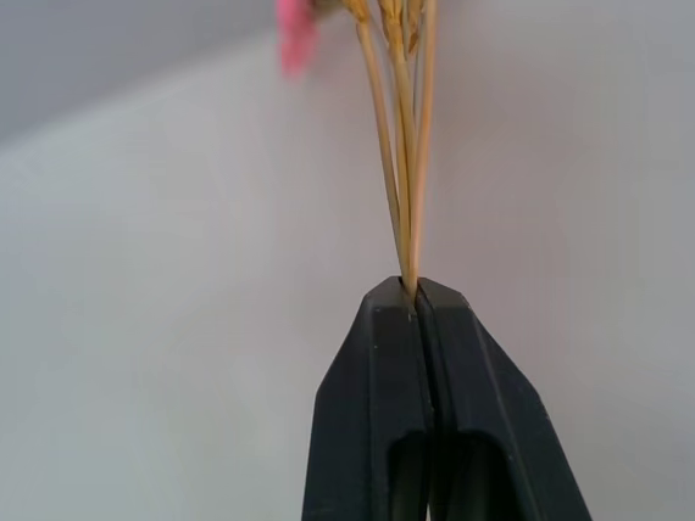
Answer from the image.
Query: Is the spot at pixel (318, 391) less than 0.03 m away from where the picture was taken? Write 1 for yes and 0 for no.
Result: 0
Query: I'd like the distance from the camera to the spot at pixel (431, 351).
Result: 7.0 cm
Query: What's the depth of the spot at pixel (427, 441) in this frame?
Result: 6.1 cm
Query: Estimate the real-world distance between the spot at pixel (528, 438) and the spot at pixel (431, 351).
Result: 1.8 cm
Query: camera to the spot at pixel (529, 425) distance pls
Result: 6.1 cm
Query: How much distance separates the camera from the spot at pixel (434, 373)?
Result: 6.8 cm
